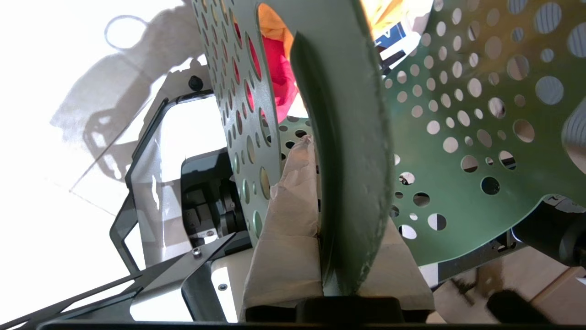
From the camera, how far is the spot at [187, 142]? 51.8 cm
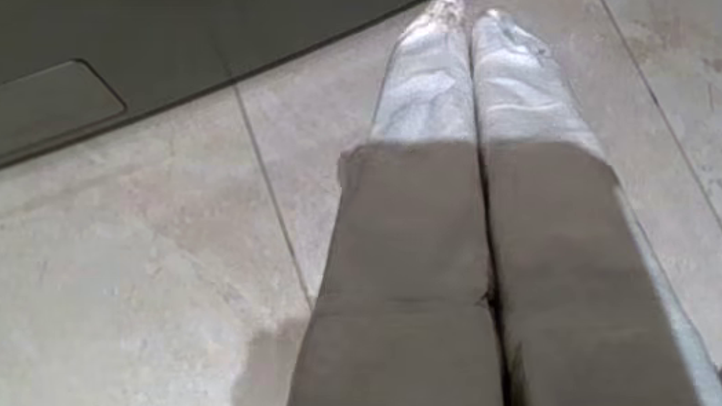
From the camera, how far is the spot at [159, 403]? 74.2 cm
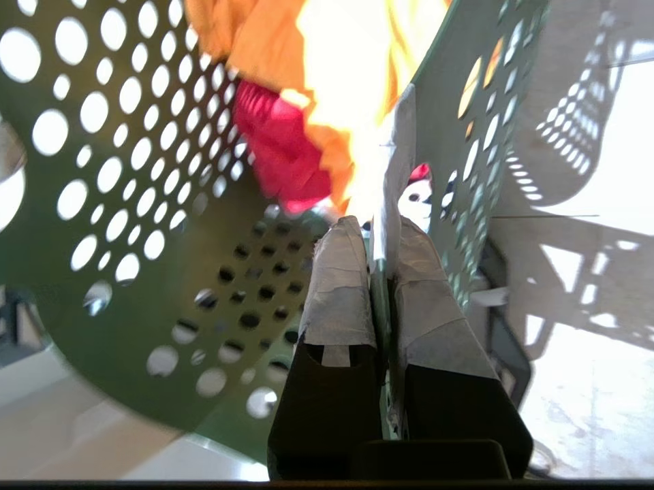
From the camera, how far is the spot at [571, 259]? 66.8 cm
